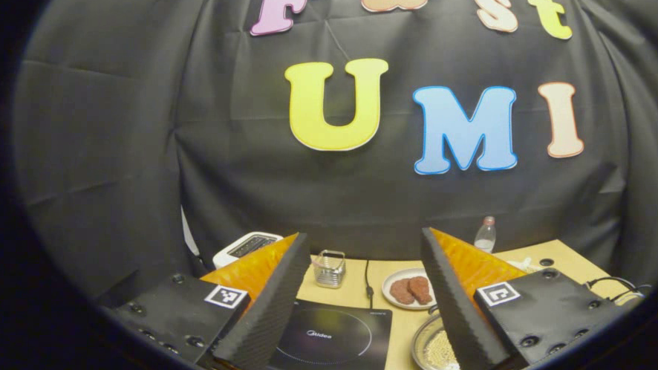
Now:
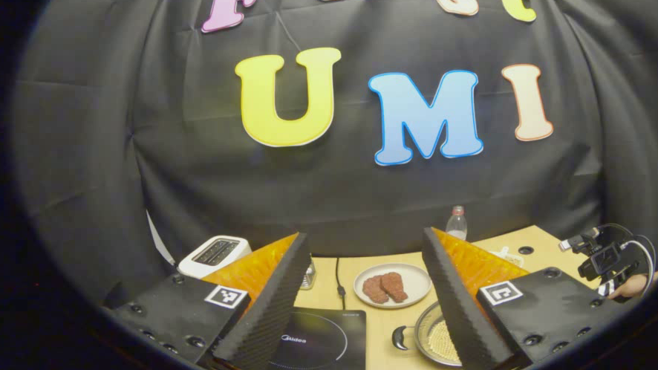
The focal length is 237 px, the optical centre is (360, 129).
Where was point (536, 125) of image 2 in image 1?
[568, 142]
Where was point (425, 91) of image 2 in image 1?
[465, 106]
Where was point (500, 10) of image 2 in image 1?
[538, 27]
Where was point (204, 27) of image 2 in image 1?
[253, 30]
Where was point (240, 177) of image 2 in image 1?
[283, 177]
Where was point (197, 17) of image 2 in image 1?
[245, 20]
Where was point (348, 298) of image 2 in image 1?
[376, 298]
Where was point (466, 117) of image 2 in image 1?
[502, 132]
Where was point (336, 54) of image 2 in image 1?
[384, 66]
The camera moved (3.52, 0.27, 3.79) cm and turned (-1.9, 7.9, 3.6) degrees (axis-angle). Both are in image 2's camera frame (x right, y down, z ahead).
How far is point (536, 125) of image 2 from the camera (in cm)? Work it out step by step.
Match in image 1: (568, 142)
Lens distortion: too large to triangulate
Depth by eye ≈ 71.9 cm
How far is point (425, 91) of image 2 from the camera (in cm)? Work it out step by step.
Match in image 1: (465, 106)
Lens distortion: too large to triangulate
Depth by eye ≈ 73.3 cm
